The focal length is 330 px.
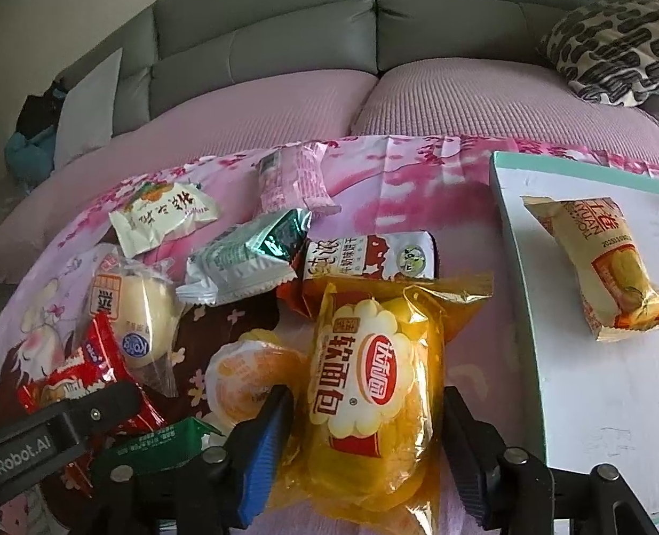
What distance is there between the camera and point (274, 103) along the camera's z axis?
55.0 cm

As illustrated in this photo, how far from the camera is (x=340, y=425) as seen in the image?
8.4cm

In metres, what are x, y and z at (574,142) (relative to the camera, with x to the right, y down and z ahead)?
(0.268, -0.152, 0.275)

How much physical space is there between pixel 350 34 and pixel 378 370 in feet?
3.058

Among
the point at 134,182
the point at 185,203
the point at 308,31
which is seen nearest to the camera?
the point at 185,203

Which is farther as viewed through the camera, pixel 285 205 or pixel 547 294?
pixel 285 205

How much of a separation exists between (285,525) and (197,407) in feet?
0.240

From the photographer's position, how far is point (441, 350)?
0.106 m

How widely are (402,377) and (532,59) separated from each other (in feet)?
2.982

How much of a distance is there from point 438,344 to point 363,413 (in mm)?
37

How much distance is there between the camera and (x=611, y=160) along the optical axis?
0.232 m

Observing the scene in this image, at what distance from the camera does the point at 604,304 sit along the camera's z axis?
10.7cm

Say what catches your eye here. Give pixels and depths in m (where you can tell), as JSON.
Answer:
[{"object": "pink cartoon bedsheet", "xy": [398, 185], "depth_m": 0.238}, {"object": "patterned cushion", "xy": [644, 47]}, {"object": "pink roll pack", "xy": [291, 180], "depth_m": 0.219}, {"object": "grey sofa", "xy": [382, 9]}, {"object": "silver-green foil packet", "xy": [244, 261], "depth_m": 0.150}, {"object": "round orange-and-white cake", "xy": [244, 383], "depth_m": 0.117}]

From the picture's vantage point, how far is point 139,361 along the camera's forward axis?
148mm

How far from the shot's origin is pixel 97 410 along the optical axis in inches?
4.06

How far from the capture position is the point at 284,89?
0.627 meters

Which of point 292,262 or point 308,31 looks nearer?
point 292,262

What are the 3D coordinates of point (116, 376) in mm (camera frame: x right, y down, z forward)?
(-107, 50, 131)
